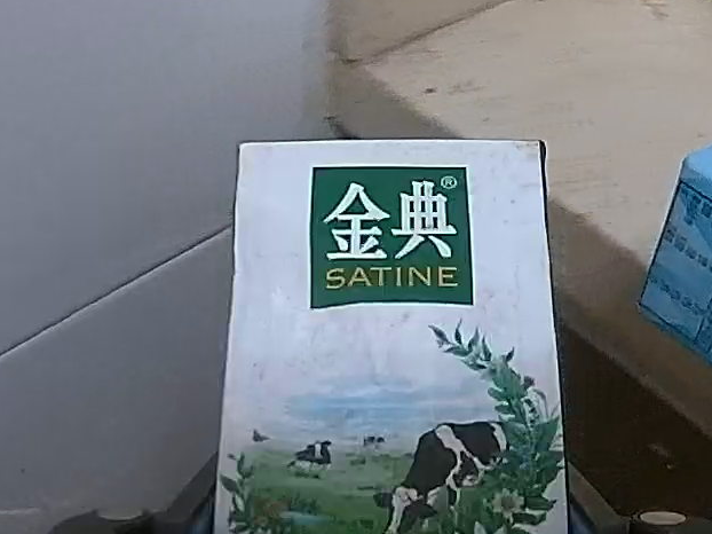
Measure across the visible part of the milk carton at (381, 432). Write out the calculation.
Physical size ~ 5.2 cm
Edges: (220, 433), (562, 432)
Apparent size = sqrt((562 - 220)**2 + (433 - 432)**2) = 342 px
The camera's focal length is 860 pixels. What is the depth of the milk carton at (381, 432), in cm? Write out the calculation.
Distance from the camera = focal length * physical size / apparent size = 860 * 5.2 / 342 = 13.1 cm
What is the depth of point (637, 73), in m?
0.388
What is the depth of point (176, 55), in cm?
32.5
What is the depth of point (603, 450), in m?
0.410
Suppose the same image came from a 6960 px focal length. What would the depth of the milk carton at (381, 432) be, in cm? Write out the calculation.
Distance from the camera = focal length * physical size / apparent size = 6960 * 5.2 / 342 = 105.8 cm
